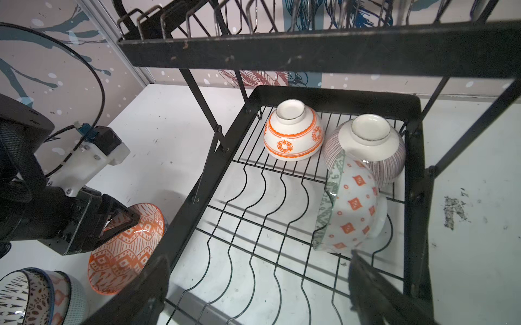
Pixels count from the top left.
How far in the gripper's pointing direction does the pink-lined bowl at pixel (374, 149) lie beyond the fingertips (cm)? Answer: 15.7 cm
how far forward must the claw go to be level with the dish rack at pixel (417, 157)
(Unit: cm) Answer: 14.5 cm
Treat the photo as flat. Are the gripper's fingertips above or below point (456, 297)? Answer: above
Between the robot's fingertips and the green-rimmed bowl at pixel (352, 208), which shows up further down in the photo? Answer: the robot's fingertips
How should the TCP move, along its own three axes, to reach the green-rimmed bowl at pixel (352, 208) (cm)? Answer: right 8.7 cm, down 2.6 cm, forward 6.9 cm
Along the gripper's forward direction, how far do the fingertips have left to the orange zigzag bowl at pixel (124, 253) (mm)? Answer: 141 mm
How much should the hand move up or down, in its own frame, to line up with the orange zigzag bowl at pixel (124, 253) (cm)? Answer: down 17.4 cm
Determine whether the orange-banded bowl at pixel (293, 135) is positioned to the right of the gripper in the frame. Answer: yep
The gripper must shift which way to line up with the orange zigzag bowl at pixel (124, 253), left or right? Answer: left
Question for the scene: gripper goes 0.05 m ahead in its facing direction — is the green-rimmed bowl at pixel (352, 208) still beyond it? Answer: yep
